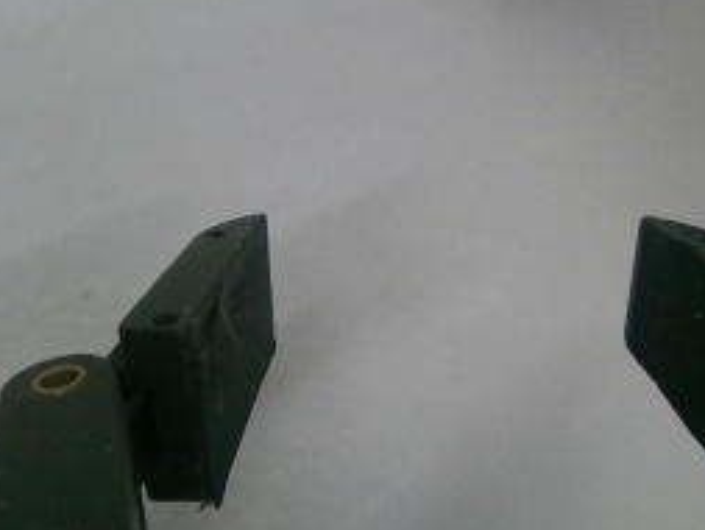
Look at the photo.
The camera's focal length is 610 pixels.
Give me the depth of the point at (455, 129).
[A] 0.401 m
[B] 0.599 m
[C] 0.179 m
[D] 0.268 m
[C] 0.179 m

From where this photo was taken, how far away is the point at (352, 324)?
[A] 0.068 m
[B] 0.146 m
[B] 0.146 m

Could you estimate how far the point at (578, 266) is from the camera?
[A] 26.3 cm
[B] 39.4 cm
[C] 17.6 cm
[C] 17.6 cm

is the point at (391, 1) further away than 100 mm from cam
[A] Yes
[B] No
[A] Yes

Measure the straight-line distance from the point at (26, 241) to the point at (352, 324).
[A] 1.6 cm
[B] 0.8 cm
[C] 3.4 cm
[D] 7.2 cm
[D] 7.2 cm

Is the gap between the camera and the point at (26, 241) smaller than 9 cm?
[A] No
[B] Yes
[A] No

